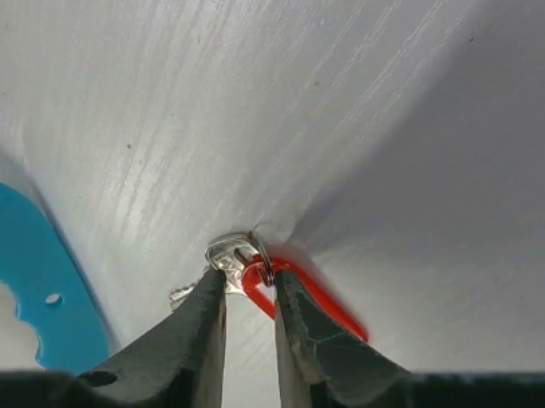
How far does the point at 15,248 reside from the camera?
0.578ft

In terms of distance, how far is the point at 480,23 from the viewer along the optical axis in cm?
10.3

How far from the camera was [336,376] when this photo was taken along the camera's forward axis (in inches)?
2.95

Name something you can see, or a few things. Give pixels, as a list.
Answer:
- red tag (332, 307)

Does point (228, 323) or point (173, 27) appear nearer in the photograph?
point (173, 27)

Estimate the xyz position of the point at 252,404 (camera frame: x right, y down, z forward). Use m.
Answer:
(-0.008, 0.083, 0.212)

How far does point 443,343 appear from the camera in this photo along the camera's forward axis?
6.11 inches

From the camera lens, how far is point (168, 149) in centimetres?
14.9

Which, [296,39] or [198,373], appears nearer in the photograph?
[198,373]

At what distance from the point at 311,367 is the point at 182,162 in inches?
3.36

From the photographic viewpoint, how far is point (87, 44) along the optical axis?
0.451ft

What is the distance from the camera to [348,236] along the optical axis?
5.68 inches

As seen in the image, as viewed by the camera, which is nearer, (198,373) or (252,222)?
(198,373)

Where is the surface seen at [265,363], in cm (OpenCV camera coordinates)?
(-0.3, 5.9, 19.2)

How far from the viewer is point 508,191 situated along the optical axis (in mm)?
121

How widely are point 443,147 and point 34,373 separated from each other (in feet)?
0.345

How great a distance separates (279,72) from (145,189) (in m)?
0.062

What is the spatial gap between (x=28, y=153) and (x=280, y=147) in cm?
9.0
